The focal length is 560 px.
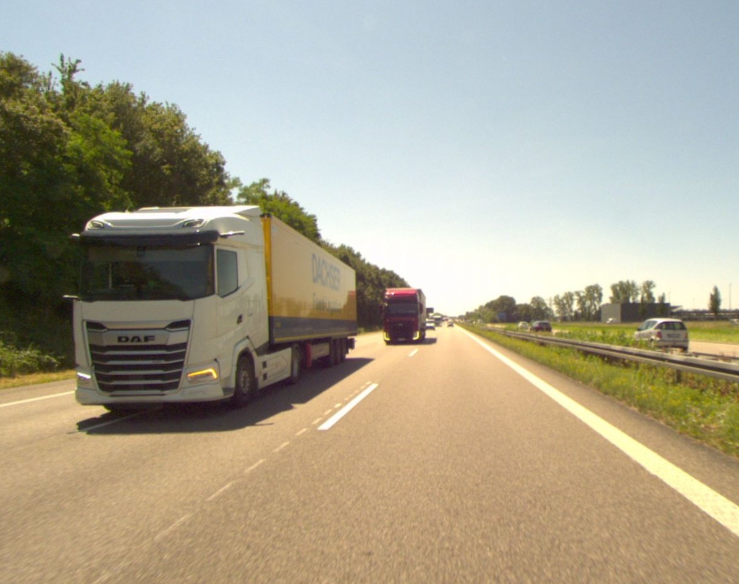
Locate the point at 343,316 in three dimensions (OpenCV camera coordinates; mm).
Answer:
(-983, 951, 22171)

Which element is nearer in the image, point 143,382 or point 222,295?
point 143,382

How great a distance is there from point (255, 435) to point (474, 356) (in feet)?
56.6

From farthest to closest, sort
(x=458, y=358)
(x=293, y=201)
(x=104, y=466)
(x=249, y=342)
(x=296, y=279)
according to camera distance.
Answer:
1. (x=293, y=201)
2. (x=458, y=358)
3. (x=296, y=279)
4. (x=249, y=342)
5. (x=104, y=466)

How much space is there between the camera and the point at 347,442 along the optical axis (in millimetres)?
7877

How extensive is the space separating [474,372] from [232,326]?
9081 millimetres

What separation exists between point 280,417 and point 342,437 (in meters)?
2.40

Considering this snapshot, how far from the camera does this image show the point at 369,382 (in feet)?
51.5

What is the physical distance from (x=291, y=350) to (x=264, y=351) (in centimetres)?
225

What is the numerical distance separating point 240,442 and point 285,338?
5.51m

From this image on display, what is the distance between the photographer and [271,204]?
5600 centimetres

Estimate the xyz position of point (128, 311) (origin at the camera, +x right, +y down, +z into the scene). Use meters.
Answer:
(-3.93, 0.34, 9.89)

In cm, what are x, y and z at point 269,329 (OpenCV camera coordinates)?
(-217, 82, 1268)

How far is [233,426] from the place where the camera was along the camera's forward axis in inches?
382

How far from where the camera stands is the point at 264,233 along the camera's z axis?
42.4 ft

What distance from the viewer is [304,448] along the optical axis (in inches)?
299

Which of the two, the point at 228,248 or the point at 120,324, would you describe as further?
the point at 228,248

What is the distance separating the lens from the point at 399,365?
819 inches

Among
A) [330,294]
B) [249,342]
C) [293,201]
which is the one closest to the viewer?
[249,342]

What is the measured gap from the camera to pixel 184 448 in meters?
8.01

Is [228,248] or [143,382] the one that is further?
[228,248]

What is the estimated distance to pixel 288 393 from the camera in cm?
1381

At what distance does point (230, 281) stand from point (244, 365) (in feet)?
5.27
